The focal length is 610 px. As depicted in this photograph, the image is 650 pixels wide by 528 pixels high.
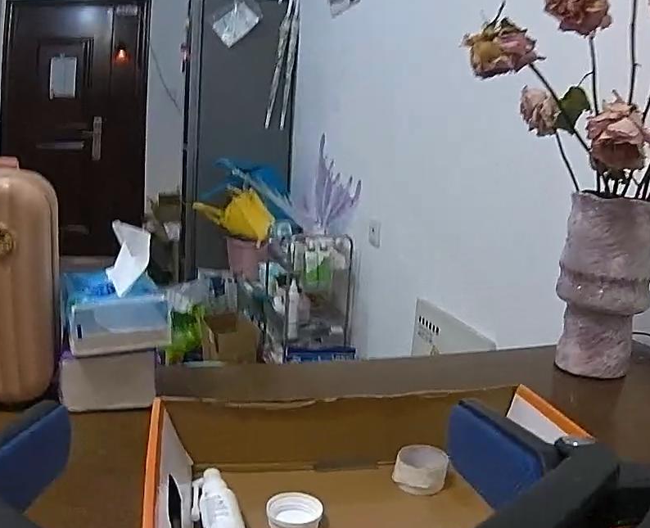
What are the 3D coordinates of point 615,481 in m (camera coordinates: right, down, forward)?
(0.048, 0.035, 0.088)

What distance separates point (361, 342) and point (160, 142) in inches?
119.56

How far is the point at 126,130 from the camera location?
4507 millimetres

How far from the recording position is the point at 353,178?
7.535 ft

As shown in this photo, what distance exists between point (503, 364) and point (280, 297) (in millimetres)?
1613

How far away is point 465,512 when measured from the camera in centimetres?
45.0

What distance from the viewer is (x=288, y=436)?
496 millimetres

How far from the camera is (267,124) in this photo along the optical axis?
311.0cm

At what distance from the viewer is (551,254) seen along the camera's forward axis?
119.8cm

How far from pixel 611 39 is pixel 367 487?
35.24 inches

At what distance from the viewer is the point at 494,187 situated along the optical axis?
1.399 meters

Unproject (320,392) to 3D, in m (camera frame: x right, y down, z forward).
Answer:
(-0.004, 0.145, 0.681)

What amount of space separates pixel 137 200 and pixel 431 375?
423.6cm

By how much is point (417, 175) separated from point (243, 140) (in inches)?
59.75

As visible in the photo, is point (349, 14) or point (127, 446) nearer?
point (127, 446)

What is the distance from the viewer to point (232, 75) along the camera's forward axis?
3.008 meters

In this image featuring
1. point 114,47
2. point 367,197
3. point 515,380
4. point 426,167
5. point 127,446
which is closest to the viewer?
point 127,446

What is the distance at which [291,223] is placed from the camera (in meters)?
2.535

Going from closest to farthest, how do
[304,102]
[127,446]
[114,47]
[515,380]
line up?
[127,446]
[515,380]
[304,102]
[114,47]

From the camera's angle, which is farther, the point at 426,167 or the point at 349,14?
the point at 349,14

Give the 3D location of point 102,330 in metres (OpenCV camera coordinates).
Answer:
(-0.211, 0.064, 0.555)

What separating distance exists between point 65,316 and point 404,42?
1564 millimetres

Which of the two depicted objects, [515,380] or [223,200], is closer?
[515,380]
